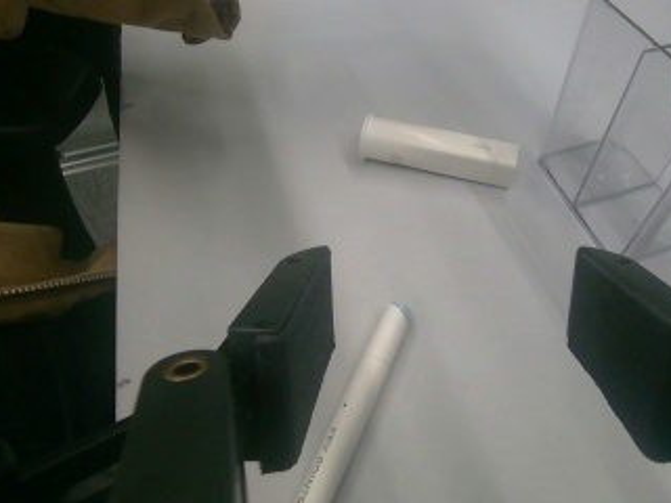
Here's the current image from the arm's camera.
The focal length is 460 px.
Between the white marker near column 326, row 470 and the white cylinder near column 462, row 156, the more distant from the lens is the white cylinder.
